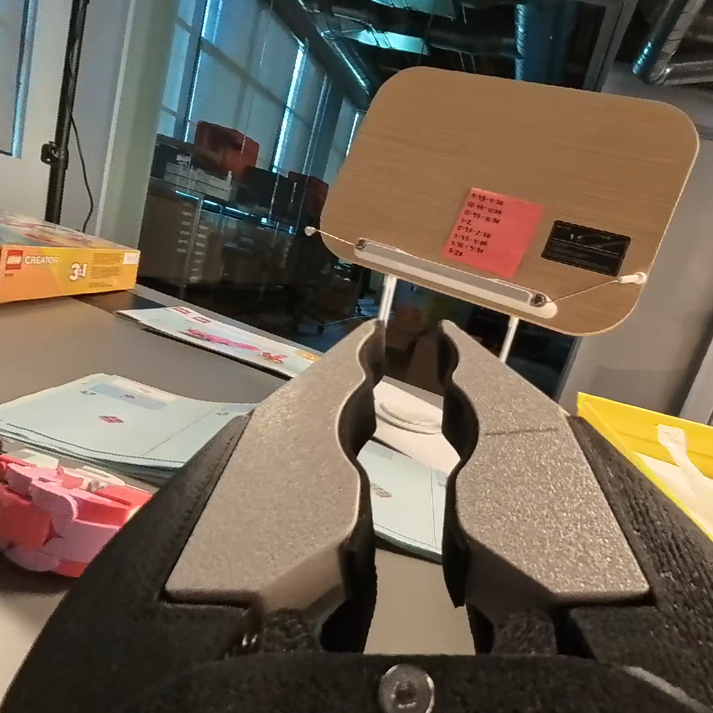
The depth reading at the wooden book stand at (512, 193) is 45.7 centimetres.
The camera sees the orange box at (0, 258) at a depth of 50.7 centimetres.
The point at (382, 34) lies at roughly 433.1 centimetres from the camera.
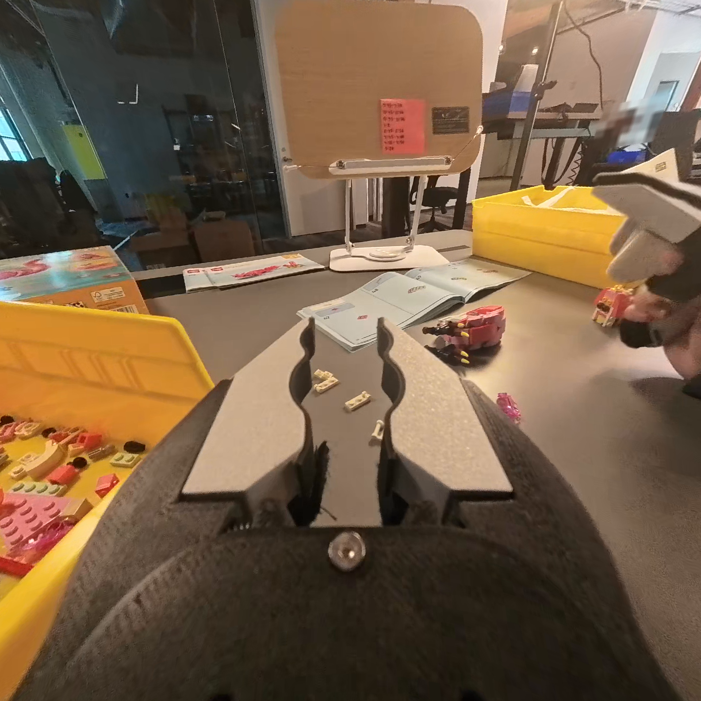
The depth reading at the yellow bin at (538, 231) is 47.3 centimetres.
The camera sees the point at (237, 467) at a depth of 6.8 centimetres.
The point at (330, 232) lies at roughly 423.8 centimetres from the camera.
